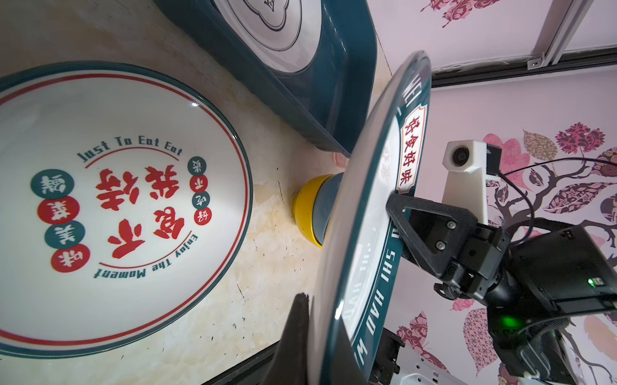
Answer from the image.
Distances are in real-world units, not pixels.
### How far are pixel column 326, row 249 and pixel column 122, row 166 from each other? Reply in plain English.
About 19 centimeters apart.

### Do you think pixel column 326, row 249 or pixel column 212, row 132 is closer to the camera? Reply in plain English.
Pixel column 326, row 249 is nearer the lens.

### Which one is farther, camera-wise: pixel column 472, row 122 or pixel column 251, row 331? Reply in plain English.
Pixel column 472, row 122 is the farther one.

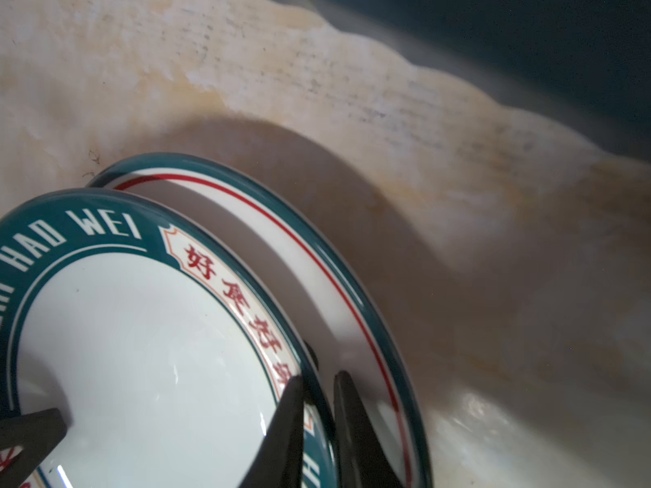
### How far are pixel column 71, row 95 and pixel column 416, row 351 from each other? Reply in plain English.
About 21 centimeters apart.

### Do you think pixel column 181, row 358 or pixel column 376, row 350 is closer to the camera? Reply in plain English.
Pixel column 376, row 350 is nearer the lens.

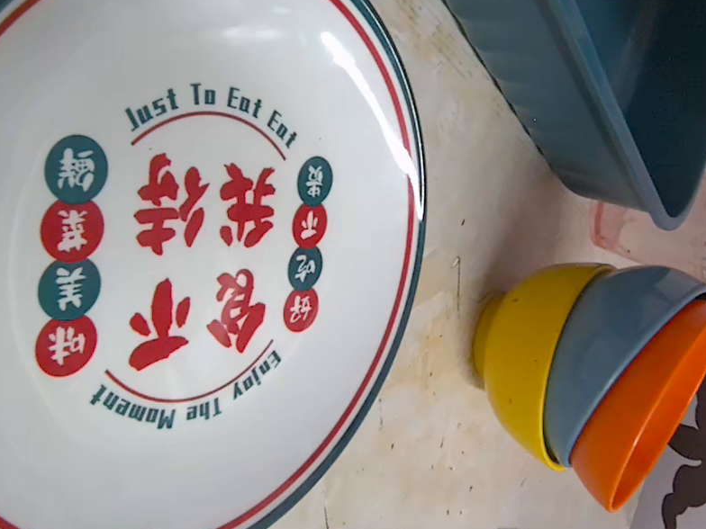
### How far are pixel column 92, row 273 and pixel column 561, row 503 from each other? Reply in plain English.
About 48 centimeters apart.

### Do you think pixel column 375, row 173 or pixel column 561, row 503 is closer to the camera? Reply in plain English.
Pixel column 375, row 173 is nearer the lens.

